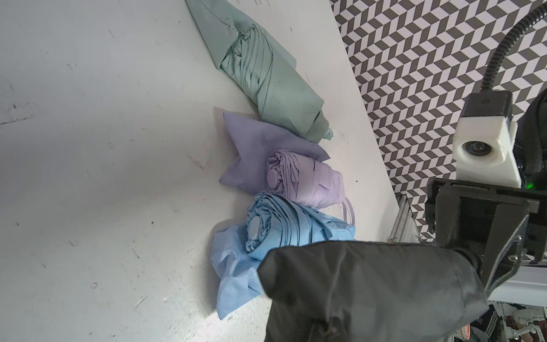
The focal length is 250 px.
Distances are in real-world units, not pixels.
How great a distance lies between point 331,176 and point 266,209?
0.498 ft

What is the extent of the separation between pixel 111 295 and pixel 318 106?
0.939ft

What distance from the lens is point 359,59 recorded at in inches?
25.08

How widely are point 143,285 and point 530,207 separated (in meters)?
0.317

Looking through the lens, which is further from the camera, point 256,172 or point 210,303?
point 256,172

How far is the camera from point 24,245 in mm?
178

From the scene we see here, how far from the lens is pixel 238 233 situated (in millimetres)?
269

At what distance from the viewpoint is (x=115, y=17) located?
24.4 centimetres

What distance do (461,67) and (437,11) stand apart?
0.126 m

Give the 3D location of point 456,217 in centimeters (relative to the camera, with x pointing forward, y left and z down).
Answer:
(19.6, -15.8, 3.7)

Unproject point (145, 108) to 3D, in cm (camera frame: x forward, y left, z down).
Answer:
(24.5, 11.0, -5.1)

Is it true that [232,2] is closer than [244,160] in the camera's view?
No

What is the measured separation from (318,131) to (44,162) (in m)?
0.279

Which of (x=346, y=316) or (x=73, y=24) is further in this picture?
(x=73, y=24)

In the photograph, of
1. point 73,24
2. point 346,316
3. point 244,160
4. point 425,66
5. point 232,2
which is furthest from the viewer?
point 425,66

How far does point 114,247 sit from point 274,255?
0.160m

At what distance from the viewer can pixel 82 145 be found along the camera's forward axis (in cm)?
20.9

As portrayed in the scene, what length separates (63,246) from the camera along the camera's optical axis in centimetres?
19.0

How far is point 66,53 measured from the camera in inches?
8.46

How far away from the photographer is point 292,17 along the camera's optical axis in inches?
17.95

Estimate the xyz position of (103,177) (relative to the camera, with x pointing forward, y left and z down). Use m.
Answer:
(0.213, 0.126, 0.005)

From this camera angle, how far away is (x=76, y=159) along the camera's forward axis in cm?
20.4

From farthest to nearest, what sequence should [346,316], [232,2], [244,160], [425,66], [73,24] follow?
1. [425,66]
2. [232,2]
3. [244,160]
4. [73,24]
5. [346,316]
